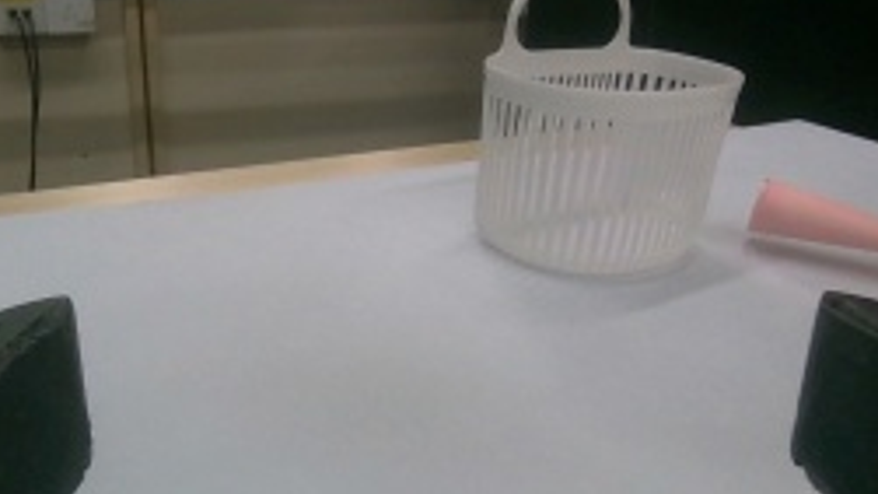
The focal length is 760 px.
<question>If the basket at (599,148) were slid sideways to the nearer side edge of the photo, which edge would it reach, left or right?</question>
<answer>Right.</answer>
<question>Suppose the basket at (599,148) gets bumped leftward in the photo. Does that move it toward the centre?</question>
<answer>Yes.</answer>
